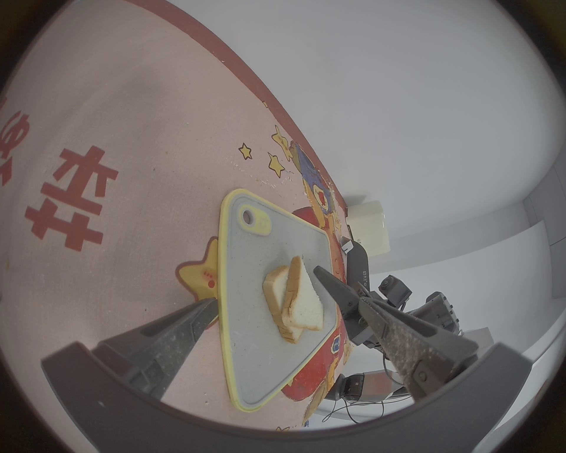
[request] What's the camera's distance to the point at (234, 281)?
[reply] The point at (234, 281) has a depth from the camera of 11.1 centimetres.
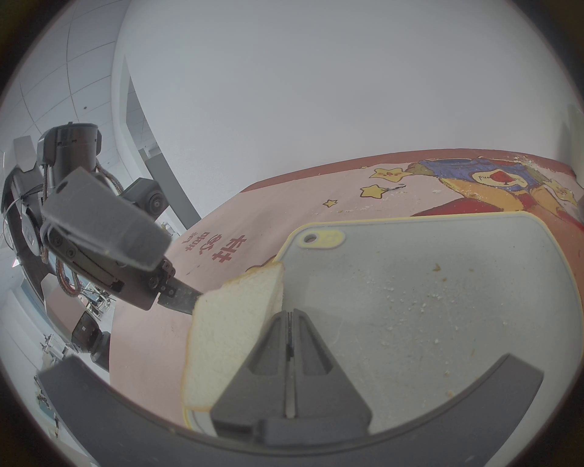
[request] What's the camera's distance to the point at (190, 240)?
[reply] The point at (190, 240) has a depth from the camera of 33.5 centimetres.
